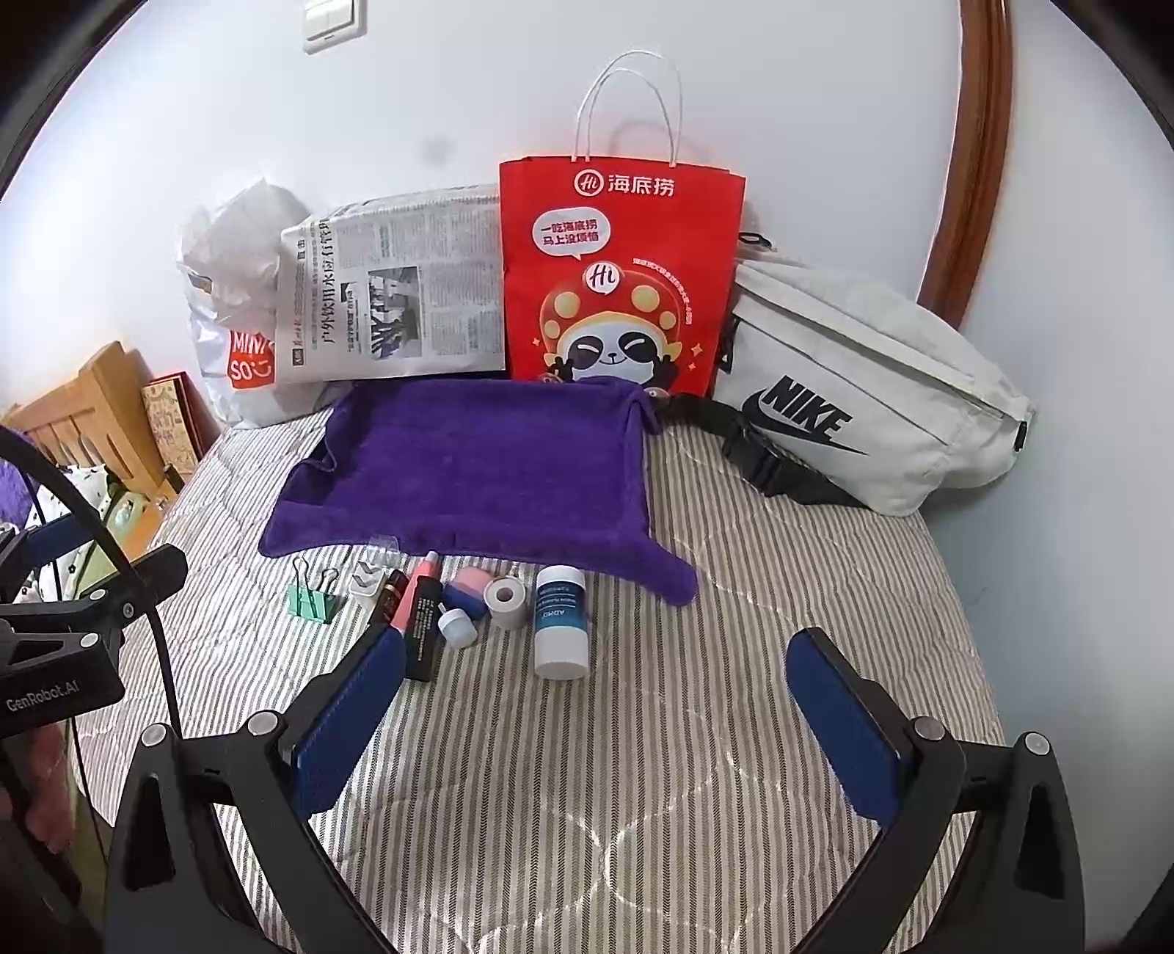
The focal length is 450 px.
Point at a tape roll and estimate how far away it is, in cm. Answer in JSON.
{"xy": [507, 591], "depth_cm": 31.2}
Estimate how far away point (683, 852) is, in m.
0.208
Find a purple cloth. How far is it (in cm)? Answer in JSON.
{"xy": [532, 472], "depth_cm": 42.6}
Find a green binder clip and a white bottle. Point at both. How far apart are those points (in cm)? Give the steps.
Green binder clip: pixel (307, 601), depth ≈ 30.3 cm
White bottle: pixel (560, 591), depth ≈ 30.3 cm
Offset in the image plane ≈ 20.8 cm
Depth offset = 30.3 - 30.3 = 0.0 cm
Straight-line distance = √(offset in the image plane² + depth offset²) = √(20.8² + 0.0²) = 20.8 cm
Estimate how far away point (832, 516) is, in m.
0.404
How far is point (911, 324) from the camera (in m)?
0.310
